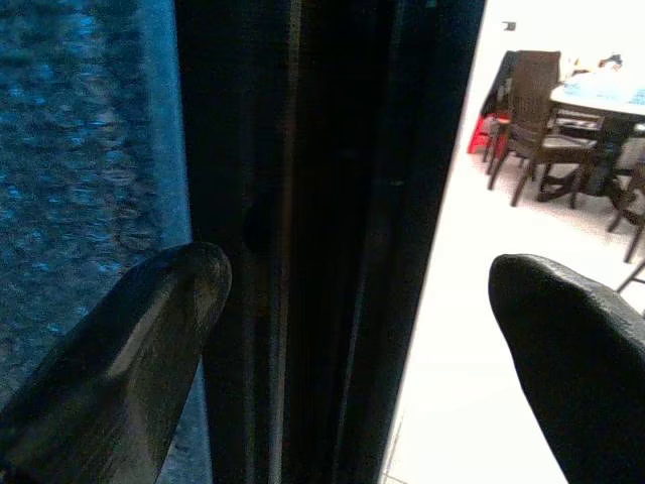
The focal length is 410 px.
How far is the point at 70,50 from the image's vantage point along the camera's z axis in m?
0.090

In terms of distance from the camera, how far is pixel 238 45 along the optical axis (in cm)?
9.8

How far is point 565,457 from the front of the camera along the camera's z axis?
7.4 cm

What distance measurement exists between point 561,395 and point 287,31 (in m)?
0.099

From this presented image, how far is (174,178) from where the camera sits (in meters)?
0.109

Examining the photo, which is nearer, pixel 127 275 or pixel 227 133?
pixel 127 275

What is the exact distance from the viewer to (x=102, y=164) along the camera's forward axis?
0.104 m

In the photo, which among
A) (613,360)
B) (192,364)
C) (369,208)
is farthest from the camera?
(369,208)

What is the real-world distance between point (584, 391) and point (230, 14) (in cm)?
10.4

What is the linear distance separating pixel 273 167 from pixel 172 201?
0.095ft

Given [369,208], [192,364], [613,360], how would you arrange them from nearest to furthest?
[613,360]
[192,364]
[369,208]

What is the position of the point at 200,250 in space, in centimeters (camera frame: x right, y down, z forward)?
(-2.6, 0.3, 9.0)

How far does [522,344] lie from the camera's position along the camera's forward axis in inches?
3.47

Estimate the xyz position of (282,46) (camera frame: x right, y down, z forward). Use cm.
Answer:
(-1.0, -4.7, 10.1)

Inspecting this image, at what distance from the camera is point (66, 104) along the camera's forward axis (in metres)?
0.096

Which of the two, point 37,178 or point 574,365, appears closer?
point 574,365

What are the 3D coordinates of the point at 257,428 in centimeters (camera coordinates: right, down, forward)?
(-2.6, 7.9, 17.0)

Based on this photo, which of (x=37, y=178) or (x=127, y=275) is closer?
(x=127, y=275)

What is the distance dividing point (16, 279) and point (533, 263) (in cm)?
14.5

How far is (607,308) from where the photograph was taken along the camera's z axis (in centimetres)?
6.9

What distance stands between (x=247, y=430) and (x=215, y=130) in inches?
4.87

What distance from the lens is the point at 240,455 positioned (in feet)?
0.583

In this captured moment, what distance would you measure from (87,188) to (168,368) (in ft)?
0.204
